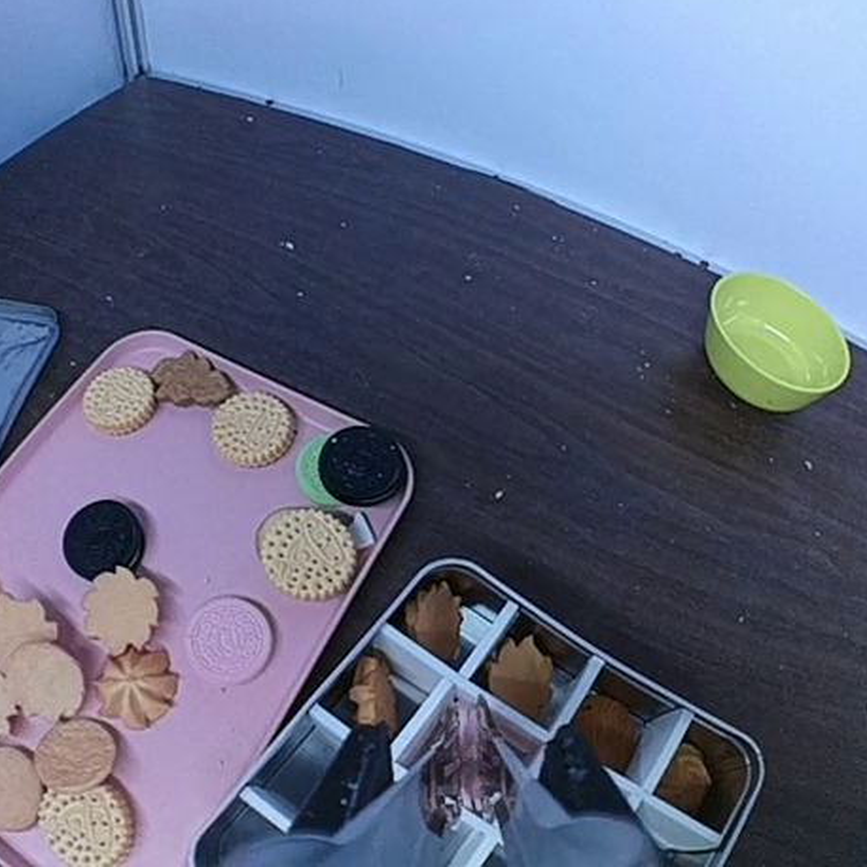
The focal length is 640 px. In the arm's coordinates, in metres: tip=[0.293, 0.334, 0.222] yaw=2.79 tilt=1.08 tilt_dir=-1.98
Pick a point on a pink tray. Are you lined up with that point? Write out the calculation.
Pink tray: pixel (205, 506)
Spot straight below the gripper: (418, 808)
Error right in the picture ≈ -0.120 m
Error up in the picture ≈ 0.150 m
Picture right, in the arm's axes = (cos(yaw), sin(yaw)) = (cos(2.79), sin(2.79)) = (-0.939, 0.344)
Picture up, in the arm's axes = (-sin(yaw), cos(yaw)) = (-0.344, -0.939)
Move = error right * picture right + error up * picture up = -0.120 * (-0.939, 0.344) + 0.150 * (-0.344, -0.939) = (0.061, -0.182) m
Target = tip + move = (0.293, 0.334) + (0.061, -0.182) = (0.354, 0.152) m
Length of the move = sqrt(0.061^2 + (-0.182)^2) = 0.192 m
Lined up (within 0.02 m)? 0.192 >= 0.02, so no
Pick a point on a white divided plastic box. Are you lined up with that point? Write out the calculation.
White divided plastic box: pixel (260, 811)
Spot straight below the gripper: (418, 808)
Error right in the picture ≈ -0.063 m
Error up in the picture ≈ -0.007 m
Picture right, in the arm's axes = (cos(yaw), sin(yaw)) = (cos(2.79), sin(2.79)) = (-0.939, 0.344)
Picture up, in the arm's axes = (-sin(yaw), cos(yaw)) = (-0.344, -0.939)
Move = error right * picture right + error up * picture up = -0.063 * (-0.939, 0.344) + (-0.007) * (-0.344, -0.939) = (0.062, -0.015) m
Target = tip + move = (0.293, 0.334) + (0.062, -0.015) = (0.355, 0.319) m
Length of the move = sqrt(0.062^2 + (-0.015)^2) = 0.064 m
Lined up (within 0.02 m)? 0.064 >= 0.02, so no
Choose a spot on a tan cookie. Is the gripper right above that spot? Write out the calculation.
Tan cookie: pixel (254, 423)
Spot straight below the gripper: (418, 808)
Error right in the picture ≈ -0.098 m
Error up in the picture ≈ 0.200 m
Picture right, in the arm's axes = (cos(yaw), sin(yaw)) = (cos(2.79), sin(2.79)) = (-0.939, 0.344)
Picture up, in the arm's axes = (-sin(yaw), cos(yaw)) = (-0.344, -0.939)
Move = error right * picture right + error up * picture up = -0.098 * (-0.939, 0.344) + 0.200 * (-0.344, -0.939) = (0.023, -0.222) m
Target = tip + move = (0.293, 0.334) + (0.023, -0.222) = (0.316, 0.112) m
Length of the move = sqrt(0.023^2 + (-0.222)^2) = 0.223 m
Lined up (within 0.02 m)? 0.223 >= 0.02, so no
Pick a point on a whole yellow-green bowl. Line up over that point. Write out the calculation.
Whole yellow-green bowl: pixel (777, 351)
Spot straight below the gripper: (418, 808)
Error right in the picture ≈ 0.263 m
Error up in the picture ≈ 0.294 m
Picture right, in the arm's axes = (cos(yaw), sin(yaw)) = (cos(2.79), sin(2.79)) = (-0.939, 0.344)
Picture up, in the arm's axes = (-sin(yaw), cos(yaw)) = (-0.344, -0.939)
Move = error right * picture right + error up * picture up = 0.263 * (-0.939, 0.344) + 0.294 * (-0.344, -0.939) = (-0.348, -0.186) m
Target = tip + move = (0.293, 0.334) + (-0.348, -0.186) = (-0.055, 0.148) m
Length of the move = sqrt((-0.348)^2 + (-0.186)^2) = 0.395 m
Already lined up (within 0.02 m)? 0.395 >= 0.02, so no
